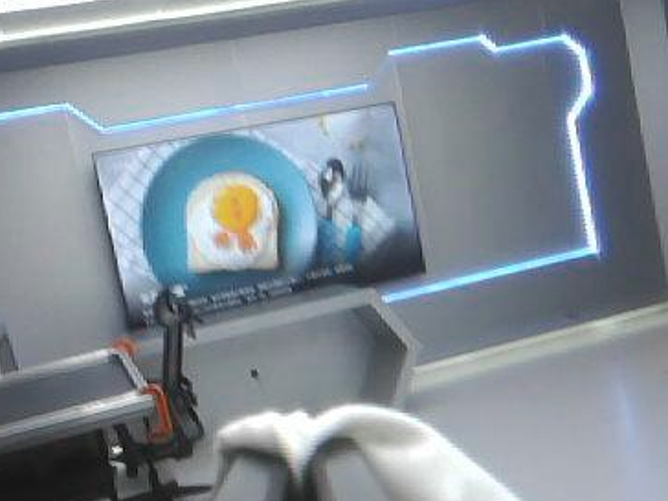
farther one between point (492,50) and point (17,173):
point (492,50)
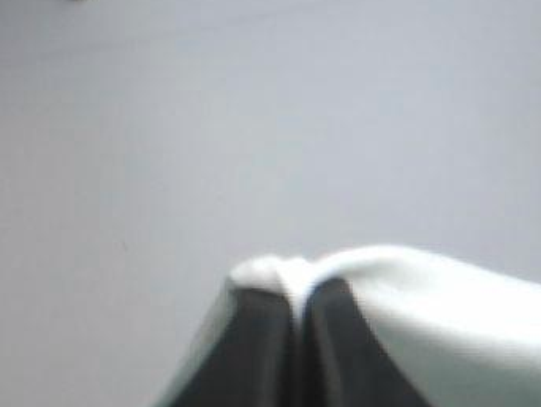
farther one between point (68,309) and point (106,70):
point (106,70)
